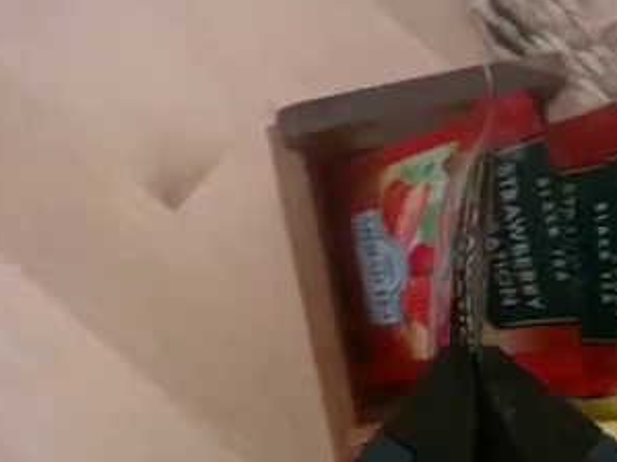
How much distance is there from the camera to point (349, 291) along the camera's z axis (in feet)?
0.60

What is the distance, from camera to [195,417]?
222 millimetres

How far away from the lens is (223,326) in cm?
22.3

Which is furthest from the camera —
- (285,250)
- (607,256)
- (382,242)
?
(285,250)

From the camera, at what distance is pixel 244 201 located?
22.5 cm

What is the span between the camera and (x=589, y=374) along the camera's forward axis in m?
0.14

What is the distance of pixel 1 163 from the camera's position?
236mm

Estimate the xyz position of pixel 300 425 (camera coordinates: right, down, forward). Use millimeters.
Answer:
(-2, 64, 217)

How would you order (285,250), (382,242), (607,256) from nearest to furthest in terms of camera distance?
(607,256), (382,242), (285,250)

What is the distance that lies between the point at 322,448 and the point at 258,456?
0.069ft

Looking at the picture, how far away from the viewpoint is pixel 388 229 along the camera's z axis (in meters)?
0.17

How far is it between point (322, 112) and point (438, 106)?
0.03 metres

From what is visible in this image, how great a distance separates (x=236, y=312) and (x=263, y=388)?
0.03 m

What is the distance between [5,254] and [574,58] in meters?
0.20

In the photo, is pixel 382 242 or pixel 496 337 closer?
pixel 496 337

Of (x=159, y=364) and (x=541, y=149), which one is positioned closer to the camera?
(x=541, y=149)

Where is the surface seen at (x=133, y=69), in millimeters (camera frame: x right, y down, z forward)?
(-55, -52, 232)

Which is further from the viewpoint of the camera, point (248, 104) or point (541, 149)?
point (248, 104)

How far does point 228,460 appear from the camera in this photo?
22.0 centimetres

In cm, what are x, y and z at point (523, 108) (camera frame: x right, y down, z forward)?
(5.0, -2.8, 15.1)

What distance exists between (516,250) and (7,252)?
0.17 m

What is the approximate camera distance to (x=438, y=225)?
16.4cm

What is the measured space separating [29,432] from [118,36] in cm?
13.2
